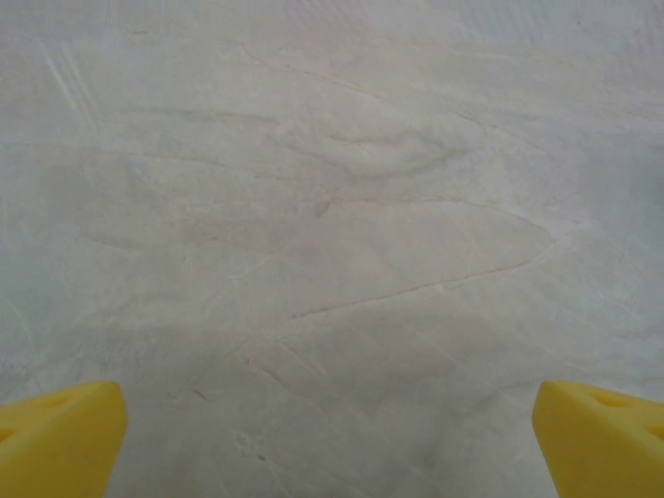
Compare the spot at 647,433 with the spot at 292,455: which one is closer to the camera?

The spot at 647,433

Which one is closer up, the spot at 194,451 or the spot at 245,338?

The spot at 194,451

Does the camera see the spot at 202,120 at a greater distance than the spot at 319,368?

Yes

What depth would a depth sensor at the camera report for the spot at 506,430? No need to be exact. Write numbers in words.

Thirteen centimetres

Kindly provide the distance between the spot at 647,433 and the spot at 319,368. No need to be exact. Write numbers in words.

Nine centimetres

